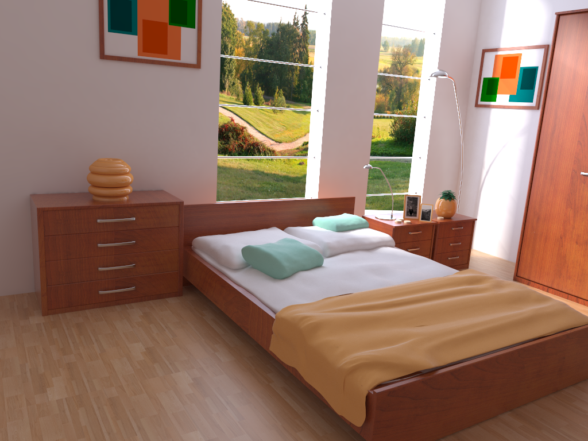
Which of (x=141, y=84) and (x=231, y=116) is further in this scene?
(x=231, y=116)

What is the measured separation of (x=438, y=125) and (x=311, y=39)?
84.2 inches

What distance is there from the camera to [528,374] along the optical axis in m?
2.22

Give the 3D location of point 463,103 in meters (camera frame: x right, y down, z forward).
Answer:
(1.60, -1.11, 4.81)

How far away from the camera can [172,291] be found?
3.23 m

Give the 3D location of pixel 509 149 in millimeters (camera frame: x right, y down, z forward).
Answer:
(1902, -632, 4504)

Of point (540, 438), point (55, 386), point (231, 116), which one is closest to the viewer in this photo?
point (540, 438)

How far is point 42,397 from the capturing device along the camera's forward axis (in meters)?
2.10

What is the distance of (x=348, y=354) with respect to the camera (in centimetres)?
196

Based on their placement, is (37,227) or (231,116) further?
(231,116)

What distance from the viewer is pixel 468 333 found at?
7.12ft

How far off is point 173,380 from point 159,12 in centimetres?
225

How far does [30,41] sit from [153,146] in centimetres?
91

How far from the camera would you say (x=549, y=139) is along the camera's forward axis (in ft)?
12.1

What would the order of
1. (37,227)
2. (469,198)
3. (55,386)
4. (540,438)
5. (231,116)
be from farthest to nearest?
(231,116), (469,198), (37,227), (55,386), (540,438)

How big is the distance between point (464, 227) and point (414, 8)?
132 inches

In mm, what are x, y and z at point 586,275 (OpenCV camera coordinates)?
(2029, 380, 3531)

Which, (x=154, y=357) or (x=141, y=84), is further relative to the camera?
(x=141, y=84)

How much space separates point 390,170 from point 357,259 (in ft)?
11.9

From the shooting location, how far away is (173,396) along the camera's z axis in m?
2.16

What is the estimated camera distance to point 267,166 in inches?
243

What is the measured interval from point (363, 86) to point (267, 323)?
2.47m

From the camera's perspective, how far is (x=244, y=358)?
253 centimetres
